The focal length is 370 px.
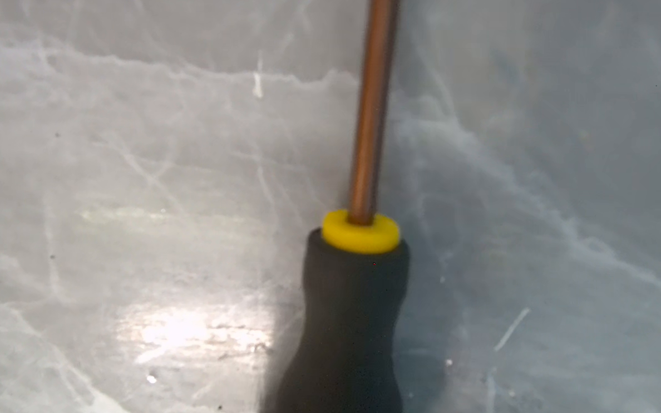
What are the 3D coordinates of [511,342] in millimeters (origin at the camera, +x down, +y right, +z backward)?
(28, 40, -80)

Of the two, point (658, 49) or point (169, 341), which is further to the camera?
point (169, 341)

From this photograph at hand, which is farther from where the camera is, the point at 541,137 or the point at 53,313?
the point at 53,313

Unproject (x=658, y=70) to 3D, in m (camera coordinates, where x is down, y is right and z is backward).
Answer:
(-0.021, 0.056, -0.064)

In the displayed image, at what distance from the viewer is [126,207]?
81 millimetres

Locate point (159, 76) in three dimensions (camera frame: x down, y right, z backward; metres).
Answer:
(-0.022, -0.032, -0.073)

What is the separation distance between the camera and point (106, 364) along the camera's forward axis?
9.5cm

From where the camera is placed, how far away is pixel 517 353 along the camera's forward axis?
8.1 centimetres

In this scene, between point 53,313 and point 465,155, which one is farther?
point 53,313

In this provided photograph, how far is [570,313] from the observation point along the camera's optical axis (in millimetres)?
77

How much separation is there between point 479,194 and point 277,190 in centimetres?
4.0

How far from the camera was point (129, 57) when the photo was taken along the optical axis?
0.072 m

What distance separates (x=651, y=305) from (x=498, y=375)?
3.4 centimetres

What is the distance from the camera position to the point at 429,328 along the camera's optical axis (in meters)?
0.081

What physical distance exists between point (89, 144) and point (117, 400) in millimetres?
64

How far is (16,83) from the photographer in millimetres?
76

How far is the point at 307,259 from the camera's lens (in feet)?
0.227

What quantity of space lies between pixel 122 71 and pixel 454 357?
8.8 centimetres

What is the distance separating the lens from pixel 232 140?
0.074m

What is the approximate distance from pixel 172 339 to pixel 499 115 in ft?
0.279

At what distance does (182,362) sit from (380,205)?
0.062 meters
